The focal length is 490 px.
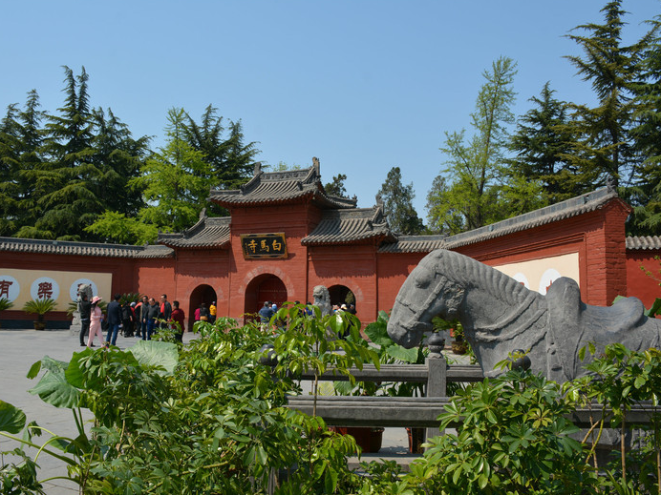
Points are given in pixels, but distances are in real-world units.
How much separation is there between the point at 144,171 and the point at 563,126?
20.4 metres

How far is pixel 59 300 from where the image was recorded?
19063 millimetres

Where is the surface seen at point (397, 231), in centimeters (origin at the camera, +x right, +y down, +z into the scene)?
(574, -138, 4211)

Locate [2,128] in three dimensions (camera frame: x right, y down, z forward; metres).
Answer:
(-19.61, -7.13, 28.74)

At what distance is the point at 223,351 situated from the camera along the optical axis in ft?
8.55

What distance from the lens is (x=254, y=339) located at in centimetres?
306

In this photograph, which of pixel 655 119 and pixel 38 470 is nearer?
pixel 38 470

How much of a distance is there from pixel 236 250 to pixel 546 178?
14.3 meters

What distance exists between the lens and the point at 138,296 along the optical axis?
1990cm

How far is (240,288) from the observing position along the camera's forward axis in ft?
61.3

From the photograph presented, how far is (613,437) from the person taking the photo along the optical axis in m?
2.55

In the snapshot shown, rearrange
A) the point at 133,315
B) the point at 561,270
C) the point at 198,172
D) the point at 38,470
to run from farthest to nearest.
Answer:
the point at 198,172
the point at 133,315
the point at 561,270
the point at 38,470

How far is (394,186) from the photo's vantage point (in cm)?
4594

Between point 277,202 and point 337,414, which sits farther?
point 277,202

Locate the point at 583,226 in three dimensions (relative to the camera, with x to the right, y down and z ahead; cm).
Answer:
(518, -43, 1022)

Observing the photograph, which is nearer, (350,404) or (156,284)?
(350,404)

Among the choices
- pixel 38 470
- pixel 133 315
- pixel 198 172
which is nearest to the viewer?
pixel 38 470

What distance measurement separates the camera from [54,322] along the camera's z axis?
744 inches

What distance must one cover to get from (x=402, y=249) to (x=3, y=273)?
49.4ft

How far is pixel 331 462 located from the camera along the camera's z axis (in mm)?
1639

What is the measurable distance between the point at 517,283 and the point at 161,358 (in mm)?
2062

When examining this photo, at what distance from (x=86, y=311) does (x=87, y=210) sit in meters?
17.0

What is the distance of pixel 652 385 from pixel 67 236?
93.4 ft
